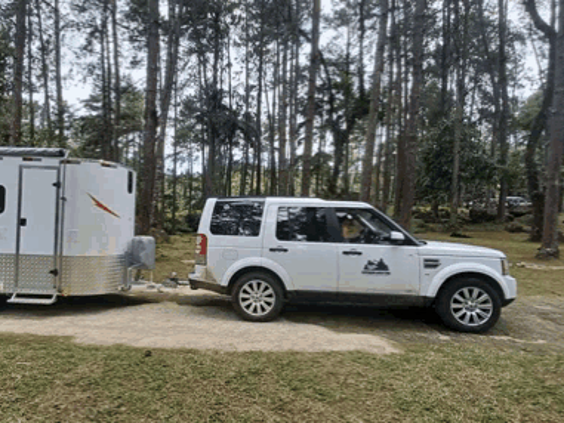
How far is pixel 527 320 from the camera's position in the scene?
714 centimetres

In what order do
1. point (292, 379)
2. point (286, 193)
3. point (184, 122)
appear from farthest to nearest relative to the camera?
point (184, 122) > point (286, 193) > point (292, 379)

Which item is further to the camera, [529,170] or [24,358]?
[529,170]

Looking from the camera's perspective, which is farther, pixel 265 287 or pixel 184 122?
pixel 184 122

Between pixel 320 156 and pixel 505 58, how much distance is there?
12.1 metres

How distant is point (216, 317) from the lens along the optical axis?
6.46 m

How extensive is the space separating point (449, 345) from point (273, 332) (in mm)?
2018

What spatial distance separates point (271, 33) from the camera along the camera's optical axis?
24735 mm

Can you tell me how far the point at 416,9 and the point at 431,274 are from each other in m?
11.1

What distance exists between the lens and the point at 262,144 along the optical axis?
96.2 feet

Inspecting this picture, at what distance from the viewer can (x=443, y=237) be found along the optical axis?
21477 millimetres

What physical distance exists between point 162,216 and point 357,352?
724 inches

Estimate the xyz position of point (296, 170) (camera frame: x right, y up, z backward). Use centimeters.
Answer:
(94, 295, -3350)

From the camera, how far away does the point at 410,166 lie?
1487cm

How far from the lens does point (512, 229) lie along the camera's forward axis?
25.7m

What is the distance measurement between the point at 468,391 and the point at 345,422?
4.14ft

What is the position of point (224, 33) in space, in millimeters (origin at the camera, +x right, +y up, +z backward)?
(-3281, 9938, -25319)

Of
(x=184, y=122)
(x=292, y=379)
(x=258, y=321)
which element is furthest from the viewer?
(x=184, y=122)

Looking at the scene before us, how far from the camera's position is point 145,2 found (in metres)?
19.9

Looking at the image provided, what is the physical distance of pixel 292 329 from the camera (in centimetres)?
589

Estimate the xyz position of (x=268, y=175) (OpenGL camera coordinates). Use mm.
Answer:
(-1075, 2632, -33341)

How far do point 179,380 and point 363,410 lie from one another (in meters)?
1.53
